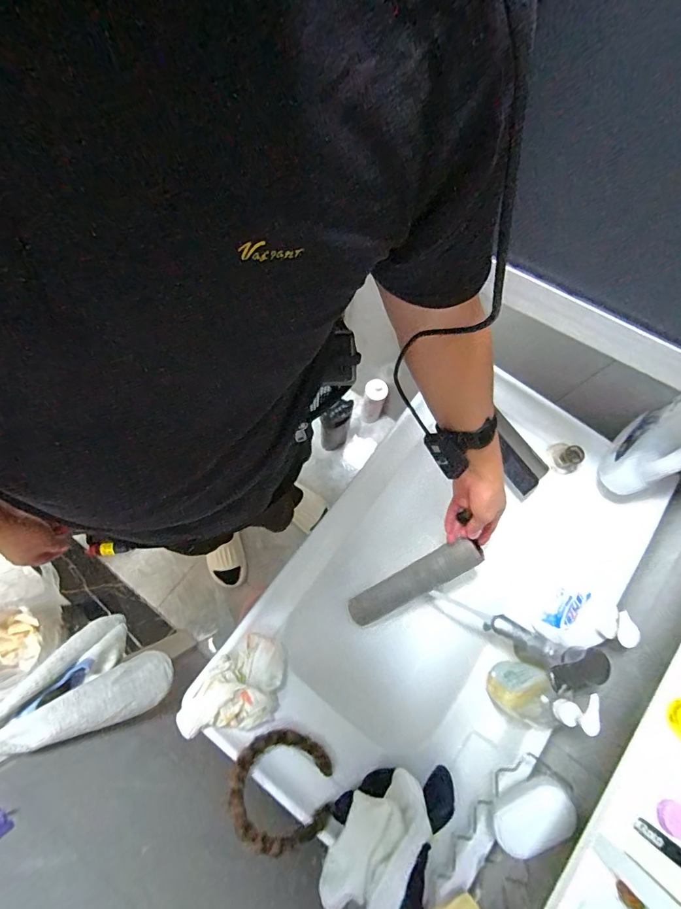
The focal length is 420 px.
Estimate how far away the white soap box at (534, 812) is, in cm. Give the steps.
Opposite edges: (494, 836), (571, 798)
True size ≈ 10.3 cm
Size in pixels = √((571 - 494)² + (836 - 798)²) = 86 px
Distance from the camera = focal length × true size / size in pixels = 420 × 10.3 / 86 = 50.3 cm
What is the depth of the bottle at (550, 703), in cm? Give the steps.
Opposite edges: (486, 682), (599, 716)
True size ≈ 16.9 cm
Size in pixels = √((599 - 486)² + (716 - 682)²) = 118 px
Distance from the camera = focal length × true size / size in pixels = 420 × 16.9 / 118 = 60.2 cm
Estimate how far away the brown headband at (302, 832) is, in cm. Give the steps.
Opposite edges: (278, 729), (278, 857)
True size ≈ 18.7 cm
Size in pixels = 857 - 729 = 128 px
Distance from the camera = focal length × true size / size in pixels = 420 × 18.7 / 128 = 61.4 cm
